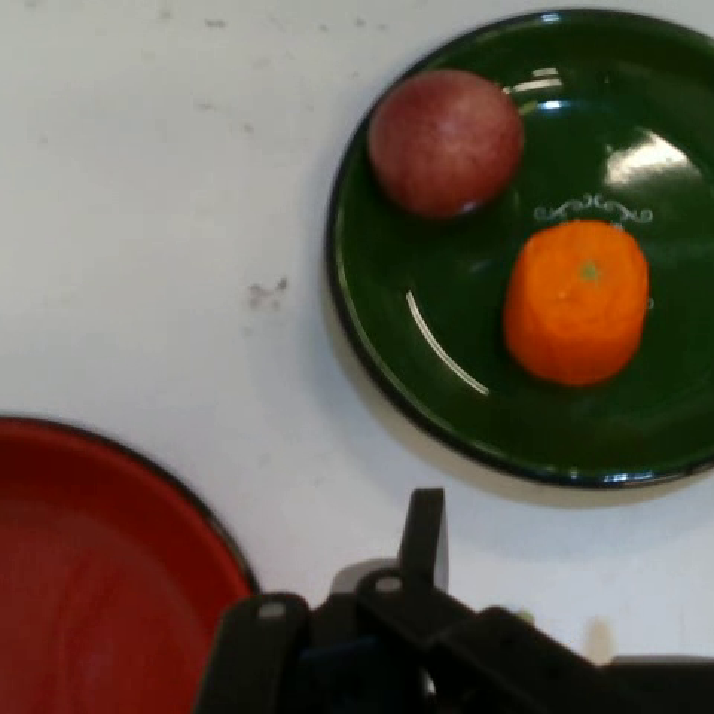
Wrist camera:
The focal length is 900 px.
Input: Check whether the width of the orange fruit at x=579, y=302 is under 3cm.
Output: No
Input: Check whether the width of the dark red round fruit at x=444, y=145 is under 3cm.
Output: No
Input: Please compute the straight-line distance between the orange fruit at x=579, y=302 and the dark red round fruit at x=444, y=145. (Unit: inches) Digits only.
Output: 3.4
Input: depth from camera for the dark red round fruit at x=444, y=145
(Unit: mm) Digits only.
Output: 368
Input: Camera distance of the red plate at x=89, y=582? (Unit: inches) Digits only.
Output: 14.0
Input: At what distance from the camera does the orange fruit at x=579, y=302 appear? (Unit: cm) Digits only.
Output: 35.1
